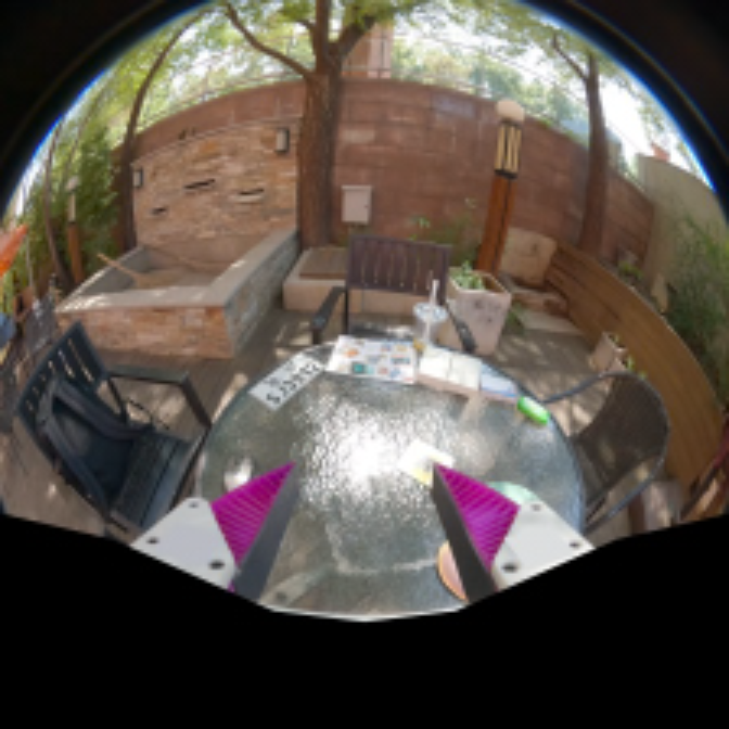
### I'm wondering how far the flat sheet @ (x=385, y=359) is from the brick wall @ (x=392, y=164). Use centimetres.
302.0 cm

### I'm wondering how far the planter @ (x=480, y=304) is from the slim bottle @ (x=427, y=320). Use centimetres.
128.4 cm

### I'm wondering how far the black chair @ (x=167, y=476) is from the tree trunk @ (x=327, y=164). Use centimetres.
322.8 cm

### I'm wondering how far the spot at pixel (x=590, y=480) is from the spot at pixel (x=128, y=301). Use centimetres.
298.2 cm

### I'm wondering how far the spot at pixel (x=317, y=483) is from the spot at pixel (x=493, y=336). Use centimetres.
188.7 cm

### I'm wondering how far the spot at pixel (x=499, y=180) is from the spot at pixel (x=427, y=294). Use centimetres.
137.7 cm

